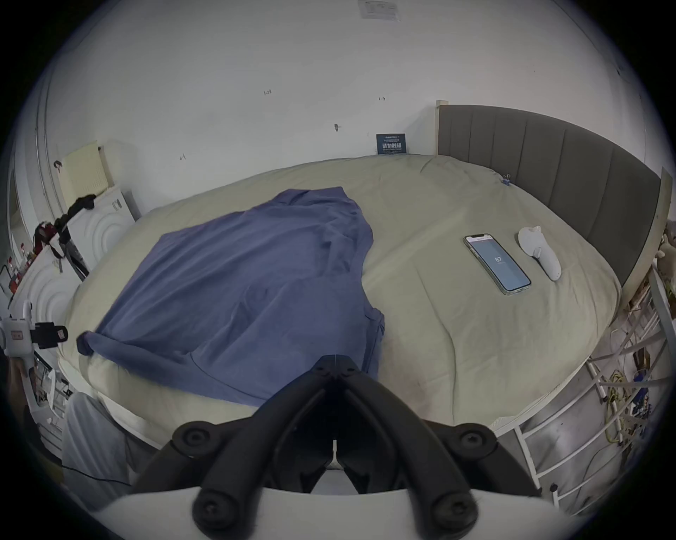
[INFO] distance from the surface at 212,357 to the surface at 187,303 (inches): 5.4
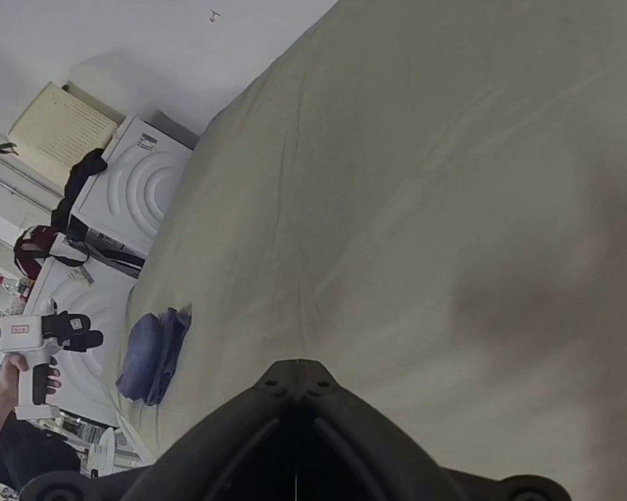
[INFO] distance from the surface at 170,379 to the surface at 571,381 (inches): 20.2
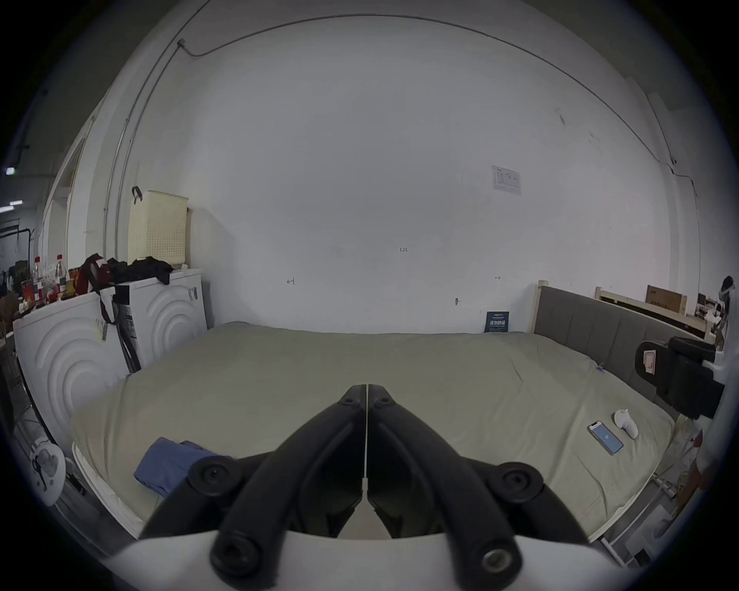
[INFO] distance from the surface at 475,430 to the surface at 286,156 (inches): 60.9
